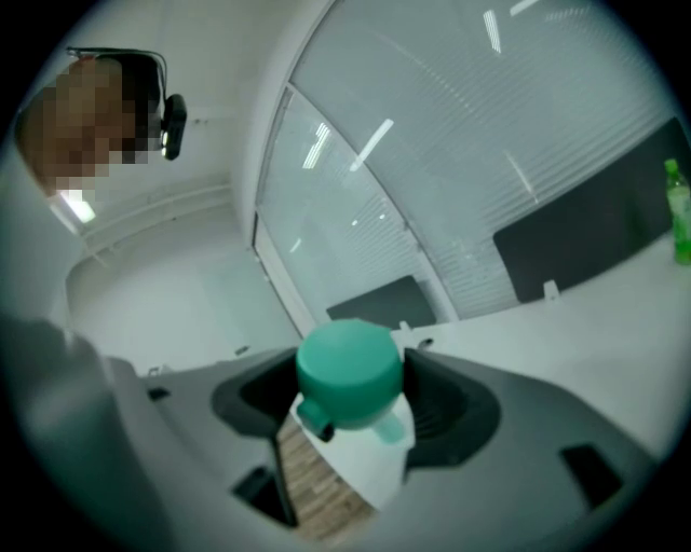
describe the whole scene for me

A wide fisheye view shows a gripper with dark pads holding a teal, rounded object over a white surface in a bright office-like room. Large glass panels with reflected lights and dark grey panels stand behind it, and a green bottle is at the right edge. A person wearing a head-mounted device is at the upper left, with their face pixelated.

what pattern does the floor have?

It has a wood-plank look in brownish tones.

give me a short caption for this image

Fisheye wrist view of a gripper holding a teal object in a bright room with glass partitions.

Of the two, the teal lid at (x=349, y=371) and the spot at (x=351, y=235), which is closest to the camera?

the teal lid at (x=349, y=371)

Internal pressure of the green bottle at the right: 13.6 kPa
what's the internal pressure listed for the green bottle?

13.6 kPa

